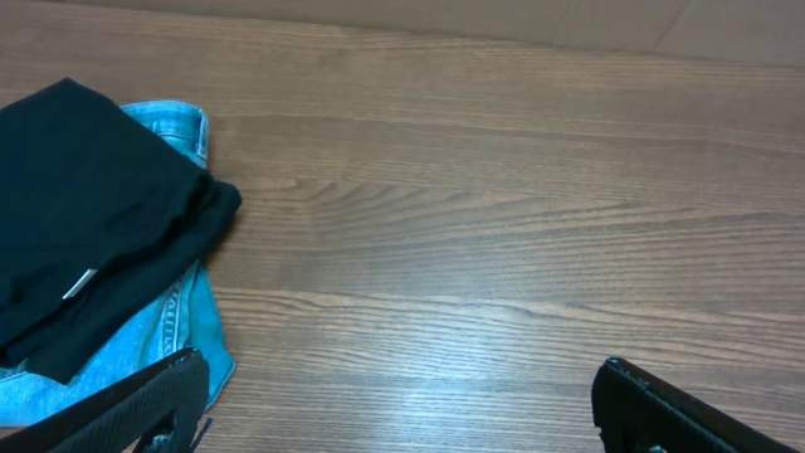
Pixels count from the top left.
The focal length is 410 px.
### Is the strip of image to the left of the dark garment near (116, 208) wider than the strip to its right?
No

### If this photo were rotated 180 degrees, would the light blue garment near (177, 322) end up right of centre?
Yes

